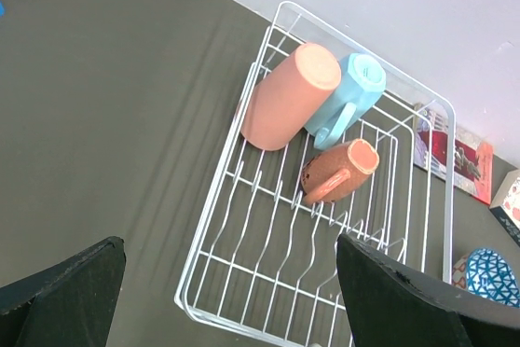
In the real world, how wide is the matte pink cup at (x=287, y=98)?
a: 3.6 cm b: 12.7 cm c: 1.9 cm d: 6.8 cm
d: 6.8 cm

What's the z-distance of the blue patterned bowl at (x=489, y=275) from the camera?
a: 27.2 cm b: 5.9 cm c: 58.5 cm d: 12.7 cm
c: 58.5 cm

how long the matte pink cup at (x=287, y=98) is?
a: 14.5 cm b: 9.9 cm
a: 14.5 cm

